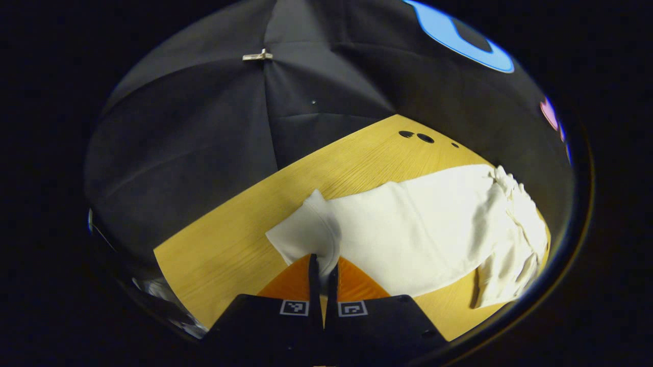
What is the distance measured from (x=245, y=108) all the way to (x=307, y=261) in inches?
19.95

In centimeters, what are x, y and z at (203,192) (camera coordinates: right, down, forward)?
(-44.0, 2.0, 47.2)

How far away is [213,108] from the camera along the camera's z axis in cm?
34.7

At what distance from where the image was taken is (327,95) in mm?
462

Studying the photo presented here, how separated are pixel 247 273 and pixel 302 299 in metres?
0.097

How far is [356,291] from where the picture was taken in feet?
0.268

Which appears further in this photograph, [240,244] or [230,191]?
[230,191]

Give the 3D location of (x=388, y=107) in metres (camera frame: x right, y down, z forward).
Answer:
(0.217, -0.314, 0.467)

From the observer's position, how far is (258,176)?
570 millimetres

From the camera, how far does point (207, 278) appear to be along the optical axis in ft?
0.392

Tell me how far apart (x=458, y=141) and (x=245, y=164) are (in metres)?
0.737

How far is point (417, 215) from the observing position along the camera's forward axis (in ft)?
0.630

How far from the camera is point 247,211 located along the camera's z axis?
192 millimetres

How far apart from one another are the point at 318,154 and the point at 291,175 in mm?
75

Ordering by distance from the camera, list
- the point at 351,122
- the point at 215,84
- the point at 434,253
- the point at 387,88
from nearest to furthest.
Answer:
1. the point at 434,253
2. the point at 215,84
3. the point at 387,88
4. the point at 351,122

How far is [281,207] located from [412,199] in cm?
18.2

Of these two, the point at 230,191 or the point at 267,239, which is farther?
the point at 230,191

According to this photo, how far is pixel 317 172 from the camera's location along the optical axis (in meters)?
0.257

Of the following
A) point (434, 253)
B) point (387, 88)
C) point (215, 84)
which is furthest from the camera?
point (387, 88)

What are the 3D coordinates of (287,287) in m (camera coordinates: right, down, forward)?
(-0.024, 0.072, 0.083)

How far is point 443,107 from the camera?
13.32 inches

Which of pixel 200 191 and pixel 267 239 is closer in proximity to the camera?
pixel 267 239

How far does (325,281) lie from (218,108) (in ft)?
1.767
